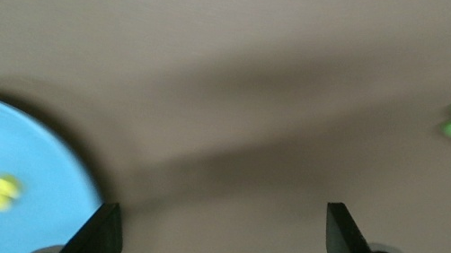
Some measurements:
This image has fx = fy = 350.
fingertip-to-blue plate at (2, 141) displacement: Left 16.1 centimetres, up 1.1 centimetres and forward 7.8 centimetres
